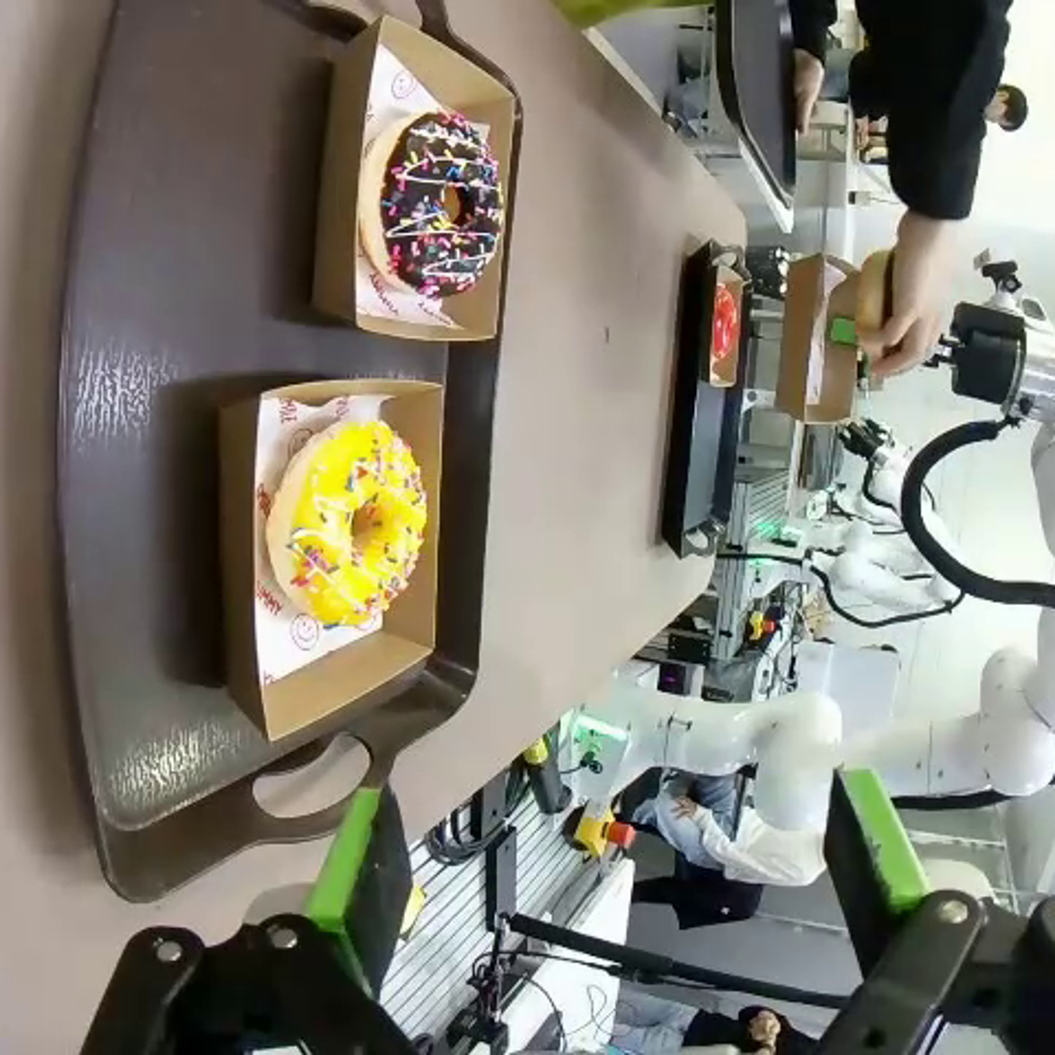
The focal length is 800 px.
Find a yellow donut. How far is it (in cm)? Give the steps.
Pixel: (348, 517)
Endpoints: (346, 425), (346, 623)
Size in the image = 623 − 425 = 198 px
Real size ≈ 8.8 cm
Depth = focal length × real size ÷ size in the image = 800 × 8.8 ÷ 198 = 35.6 cm
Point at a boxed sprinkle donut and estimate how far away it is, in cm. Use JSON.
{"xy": [412, 229], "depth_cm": 34.0}
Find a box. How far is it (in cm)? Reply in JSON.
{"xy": [372, 664], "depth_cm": 38.8}
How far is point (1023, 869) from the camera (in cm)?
434.1
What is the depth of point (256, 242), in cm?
29.7
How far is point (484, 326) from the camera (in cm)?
43.0
